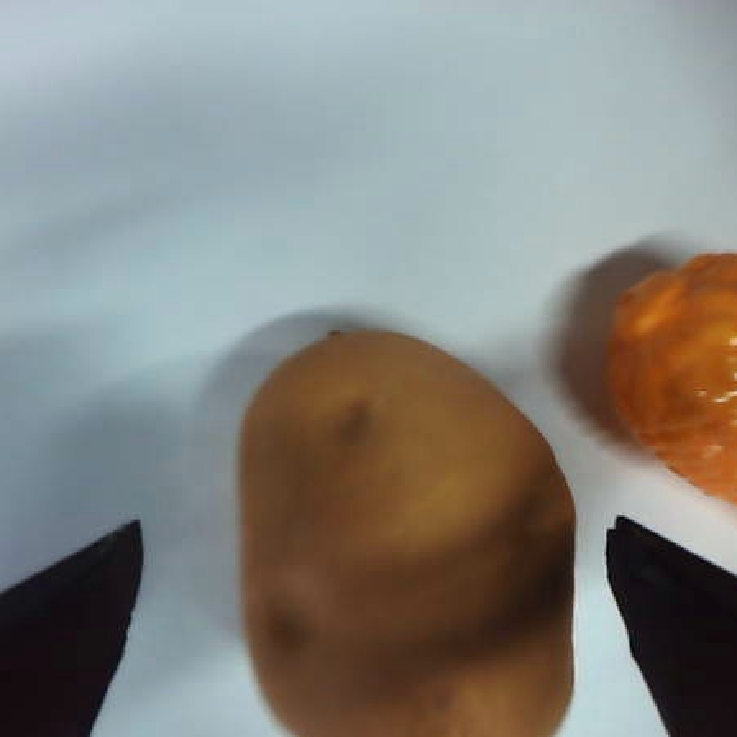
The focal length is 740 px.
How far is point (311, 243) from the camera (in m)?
0.19
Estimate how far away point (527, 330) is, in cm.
19.4
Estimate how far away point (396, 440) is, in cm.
13.1
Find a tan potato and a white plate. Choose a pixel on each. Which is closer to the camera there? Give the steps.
Tan potato: at (407, 508), depth ≈ 12.5 cm
White plate: at (115, 201), depth ≈ 18.0 cm
Comparison: 12.5 < 18.0
Answer: tan potato
